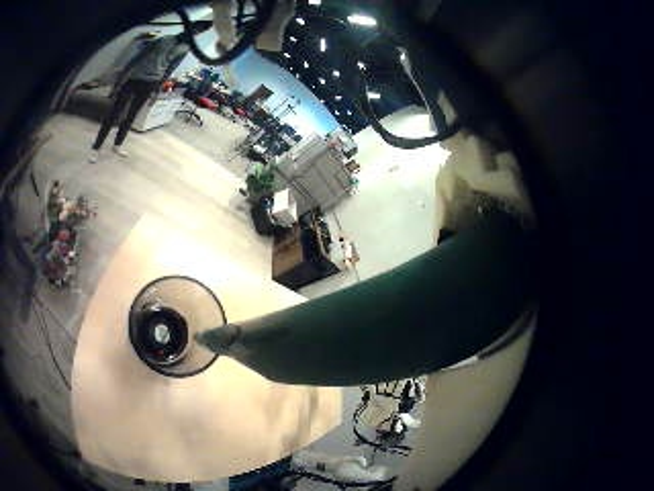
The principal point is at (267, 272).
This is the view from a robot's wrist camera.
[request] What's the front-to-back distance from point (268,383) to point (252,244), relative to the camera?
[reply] 55.0 inches
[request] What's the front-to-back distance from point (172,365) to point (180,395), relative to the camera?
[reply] 3.6 inches
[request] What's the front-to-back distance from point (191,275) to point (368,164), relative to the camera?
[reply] 56.3 inches
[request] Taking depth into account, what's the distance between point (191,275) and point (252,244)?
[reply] 57.8 inches
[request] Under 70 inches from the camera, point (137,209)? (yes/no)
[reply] yes
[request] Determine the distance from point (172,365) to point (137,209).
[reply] 55.6 inches
